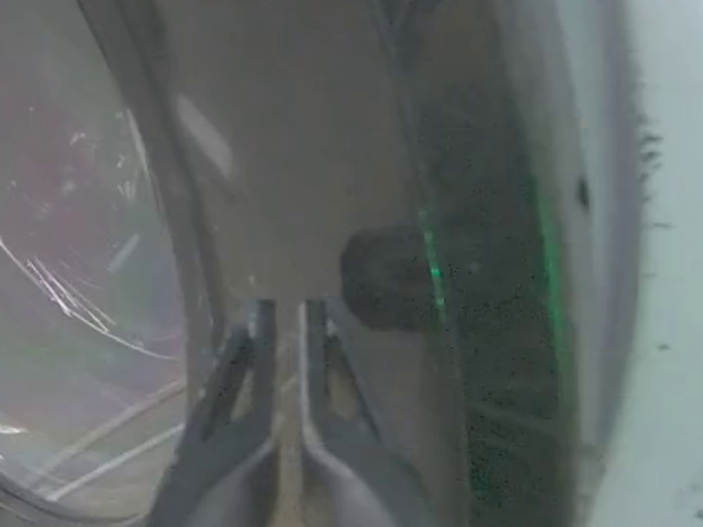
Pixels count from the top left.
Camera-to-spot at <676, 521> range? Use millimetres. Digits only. 155
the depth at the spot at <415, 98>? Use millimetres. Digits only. 95
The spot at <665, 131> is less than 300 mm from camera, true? Yes.
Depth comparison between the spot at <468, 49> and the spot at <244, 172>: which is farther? spot at <244, 172>
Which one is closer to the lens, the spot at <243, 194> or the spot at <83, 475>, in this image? spot at <243, 194>
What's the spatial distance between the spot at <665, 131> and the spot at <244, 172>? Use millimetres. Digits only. 67
